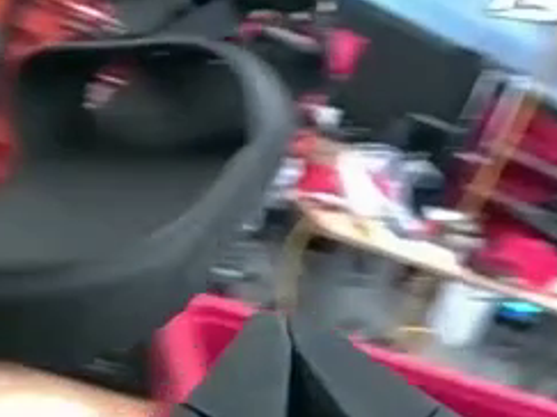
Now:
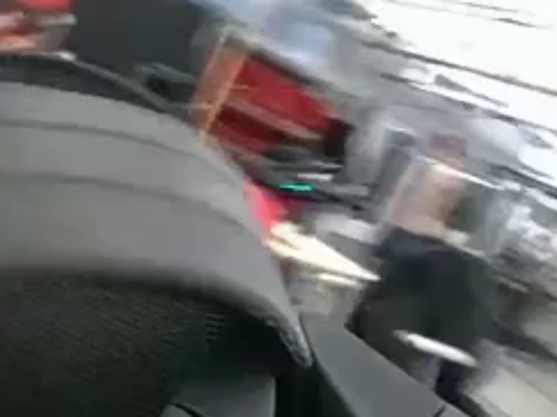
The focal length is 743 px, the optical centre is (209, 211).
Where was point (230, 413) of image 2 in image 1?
on the gripper
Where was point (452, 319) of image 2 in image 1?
out of view
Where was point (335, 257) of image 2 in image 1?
out of view
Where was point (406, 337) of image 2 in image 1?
out of view
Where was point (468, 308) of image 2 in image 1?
out of view
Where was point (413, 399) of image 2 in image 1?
on the gripper
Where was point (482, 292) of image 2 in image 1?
out of view
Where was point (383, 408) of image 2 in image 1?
on the gripper
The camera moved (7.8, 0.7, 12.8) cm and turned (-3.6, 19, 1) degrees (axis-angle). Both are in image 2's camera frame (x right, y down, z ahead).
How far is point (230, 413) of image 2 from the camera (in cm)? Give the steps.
Same point in image 1: it moves with the camera, so can't triangulate
Depth ≈ 7.2 cm
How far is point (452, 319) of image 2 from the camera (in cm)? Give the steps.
Same point in image 1: out of view, so can't triangulate
Depth ≈ 264.2 cm
